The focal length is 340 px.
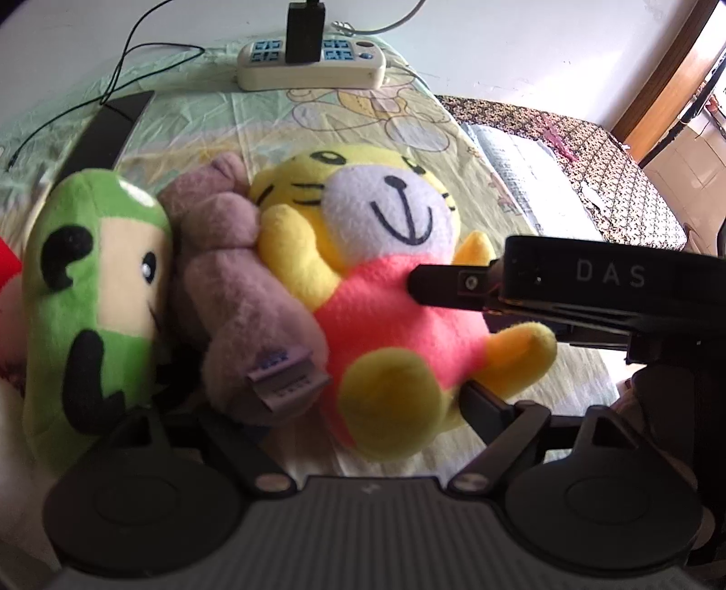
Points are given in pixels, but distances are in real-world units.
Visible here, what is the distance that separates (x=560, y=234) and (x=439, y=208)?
388 millimetres

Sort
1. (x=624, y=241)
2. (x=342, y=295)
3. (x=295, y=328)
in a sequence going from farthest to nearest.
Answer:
(x=624, y=241), (x=342, y=295), (x=295, y=328)

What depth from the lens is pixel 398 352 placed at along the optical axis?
0.127 meters

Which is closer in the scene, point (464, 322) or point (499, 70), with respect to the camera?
point (464, 322)

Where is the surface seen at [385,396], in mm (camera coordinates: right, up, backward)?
(4, -35, -123)

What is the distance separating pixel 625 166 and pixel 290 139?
38.06 inches

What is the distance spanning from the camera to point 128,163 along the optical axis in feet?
0.741

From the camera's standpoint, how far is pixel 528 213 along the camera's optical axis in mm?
455

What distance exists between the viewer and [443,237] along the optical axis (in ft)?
0.535

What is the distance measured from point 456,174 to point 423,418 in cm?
23.9

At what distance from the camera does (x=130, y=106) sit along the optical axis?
25.3 centimetres

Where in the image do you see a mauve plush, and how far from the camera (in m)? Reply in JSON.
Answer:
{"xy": [245, 290], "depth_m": 0.107}

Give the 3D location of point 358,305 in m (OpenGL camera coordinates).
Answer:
(-0.006, -0.001, -0.133)

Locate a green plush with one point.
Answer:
(97, 290)

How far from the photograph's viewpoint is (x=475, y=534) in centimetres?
4.5

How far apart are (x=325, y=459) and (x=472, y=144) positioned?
0.325m

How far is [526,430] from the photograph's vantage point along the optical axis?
81mm

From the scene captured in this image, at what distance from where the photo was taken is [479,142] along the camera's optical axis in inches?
20.33

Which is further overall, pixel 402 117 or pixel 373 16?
pixel 373 16
